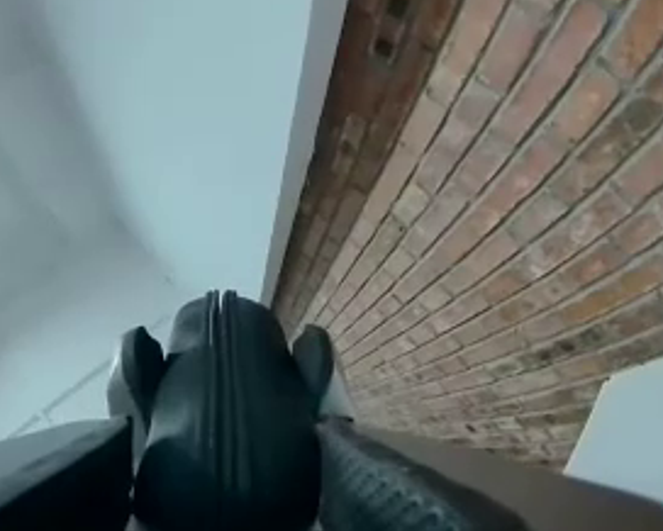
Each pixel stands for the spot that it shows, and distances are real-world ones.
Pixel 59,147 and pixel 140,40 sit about 159 centimeters from each other.
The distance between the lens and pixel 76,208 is 221 centimeters.
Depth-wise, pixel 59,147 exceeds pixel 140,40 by 105 centimeters.
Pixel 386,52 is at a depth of 56 centimeters.
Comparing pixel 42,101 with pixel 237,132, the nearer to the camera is pixel 237,132.
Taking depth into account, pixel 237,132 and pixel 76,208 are 221 centimeters apart.
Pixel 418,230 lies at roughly 79 centimeters from the camera.
